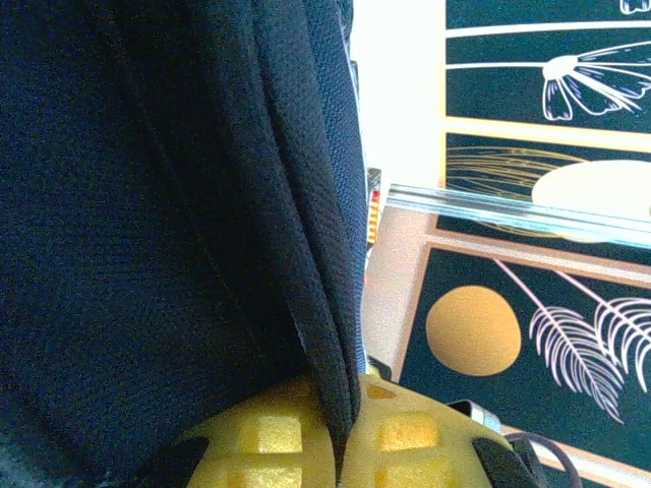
From the viewpoint of this photo, the point at (95, 227) is 71 mm away.
A straight line from the point at (632, 447) to the point at (255, 402) would be 855 mm long.
Measured in 3D, the distance from the point at (30, 454) to the point at (588, 177) is 794 mm.
Measured point to point, the point at (402, 316) and the point at (95, 227) are 800 mm apart.
Relative to the camera, the point at (30, 454) sits at a depth of 66 mm.
